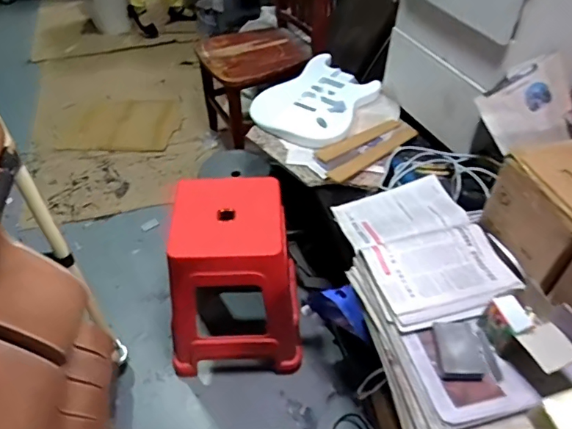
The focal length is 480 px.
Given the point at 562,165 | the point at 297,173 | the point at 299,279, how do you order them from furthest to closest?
the point at 299,279, the point at 297,173, the point at 562,165

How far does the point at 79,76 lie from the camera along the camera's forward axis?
2.536 meters

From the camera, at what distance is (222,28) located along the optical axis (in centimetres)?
273.8

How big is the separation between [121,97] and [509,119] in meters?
1.876

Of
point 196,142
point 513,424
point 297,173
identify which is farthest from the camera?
point 196,142

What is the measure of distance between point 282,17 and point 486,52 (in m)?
0.964

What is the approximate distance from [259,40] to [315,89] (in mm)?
430

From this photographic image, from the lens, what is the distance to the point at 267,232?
3.811 ft

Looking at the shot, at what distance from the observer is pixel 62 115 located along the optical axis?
2323 mm

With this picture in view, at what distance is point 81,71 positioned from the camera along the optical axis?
256.6cm

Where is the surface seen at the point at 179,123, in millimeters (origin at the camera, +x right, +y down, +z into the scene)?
(-475, -407, 2138)

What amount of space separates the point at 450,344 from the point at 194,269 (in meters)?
0.573

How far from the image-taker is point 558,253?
871 millimetres

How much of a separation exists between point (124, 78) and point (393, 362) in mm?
2125

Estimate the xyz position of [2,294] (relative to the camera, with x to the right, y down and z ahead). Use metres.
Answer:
(-0.241, 0.068, 0.403)

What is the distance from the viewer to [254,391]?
1350 millimetres

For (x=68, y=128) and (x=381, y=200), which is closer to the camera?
(x=381, y=200)

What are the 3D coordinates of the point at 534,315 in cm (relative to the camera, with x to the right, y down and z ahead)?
(42.1, 17.1, 83.4)

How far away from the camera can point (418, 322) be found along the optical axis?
35.53 inches

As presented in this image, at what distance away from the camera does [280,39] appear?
1.837 m

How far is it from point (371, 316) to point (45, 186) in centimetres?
147.7

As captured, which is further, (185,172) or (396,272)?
(185,172)

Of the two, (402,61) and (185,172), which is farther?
(185,172)
